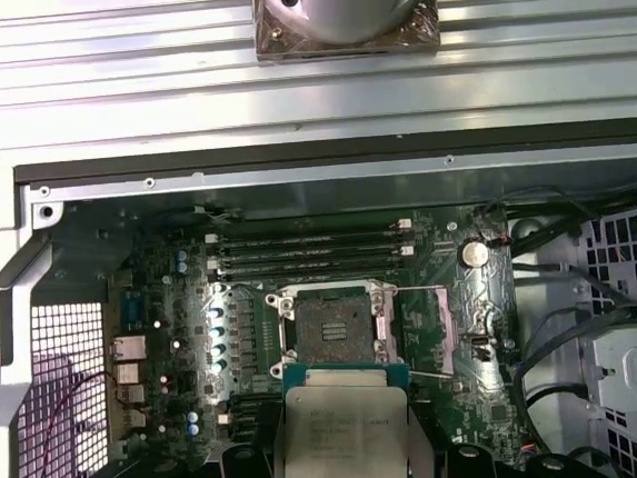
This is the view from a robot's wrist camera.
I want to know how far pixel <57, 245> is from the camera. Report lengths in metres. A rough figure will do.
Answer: 0.22 m
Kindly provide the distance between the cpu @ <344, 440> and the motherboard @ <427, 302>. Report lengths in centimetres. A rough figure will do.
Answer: 21 cm
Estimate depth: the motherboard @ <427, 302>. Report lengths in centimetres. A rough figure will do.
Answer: 34 cm
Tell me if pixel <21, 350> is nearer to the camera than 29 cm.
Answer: Yes
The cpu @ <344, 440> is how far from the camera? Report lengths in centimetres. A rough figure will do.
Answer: 15 cm
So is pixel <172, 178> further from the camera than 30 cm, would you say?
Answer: No
